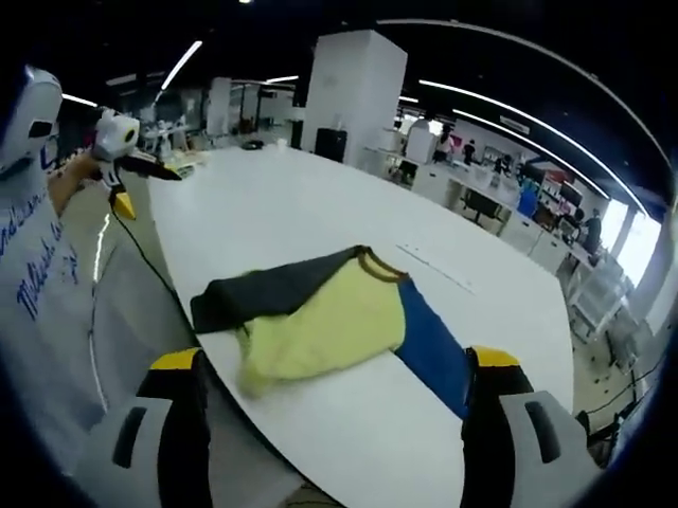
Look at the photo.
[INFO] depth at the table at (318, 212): 0.76m
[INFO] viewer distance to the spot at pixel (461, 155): 5.12m
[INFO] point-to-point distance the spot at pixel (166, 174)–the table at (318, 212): 0.52m
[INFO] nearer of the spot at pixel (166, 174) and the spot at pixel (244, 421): the spot at pixel (244, 421)
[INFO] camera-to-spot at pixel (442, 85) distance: 3.52m
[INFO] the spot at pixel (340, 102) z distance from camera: 2.58m
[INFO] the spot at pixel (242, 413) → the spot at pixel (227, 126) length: 6.95m
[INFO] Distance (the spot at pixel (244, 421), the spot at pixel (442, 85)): 5.82m
